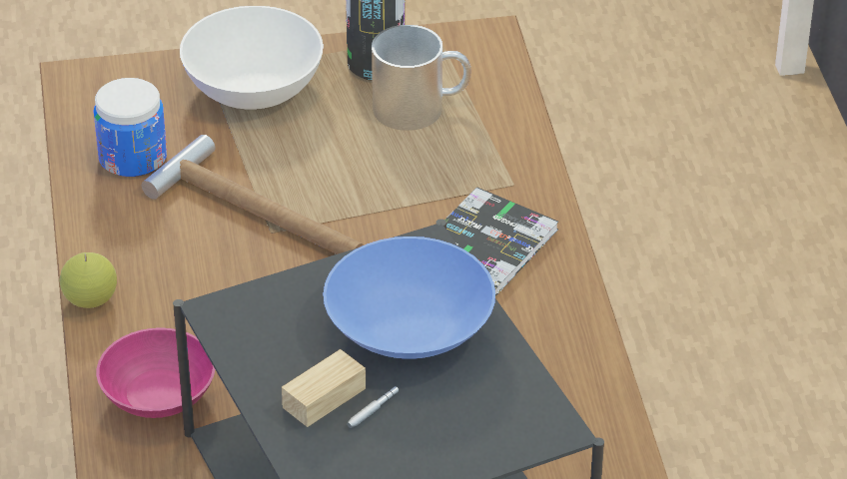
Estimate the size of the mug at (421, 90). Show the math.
Actual size ≈ 12.7 cm
Opposite edges: (421, 27), (421, 128)
Size in the image = 128 - 27 = 101 px
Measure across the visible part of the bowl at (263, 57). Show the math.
Actual size ≈ 17.8 cm
Opposite edges: (181, 57), (321, 57)
Size in the image = 321 - 181 = 140 px
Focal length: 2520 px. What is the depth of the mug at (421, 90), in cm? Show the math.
Distance = focal length × actual size / size in the image = 2520 × 12.7 / 101 = 316.9 cm
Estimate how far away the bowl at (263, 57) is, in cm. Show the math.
Distance = focal length × actual size / size in the image = 2520 × 17.8 / 140 = 320.4 cm
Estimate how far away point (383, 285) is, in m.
2.66
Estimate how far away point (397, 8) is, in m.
3.19
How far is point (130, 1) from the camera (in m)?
4.78
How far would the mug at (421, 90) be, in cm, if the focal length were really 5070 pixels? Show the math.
Distance = focal length × actual size / size in the image = 5070 × 12.7 / 101 = 637.5 cm
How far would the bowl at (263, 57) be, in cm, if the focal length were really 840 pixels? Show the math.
Distance = focal length × actual size / size in the image = 840 × 17.8 / 140 = 106.8 cm
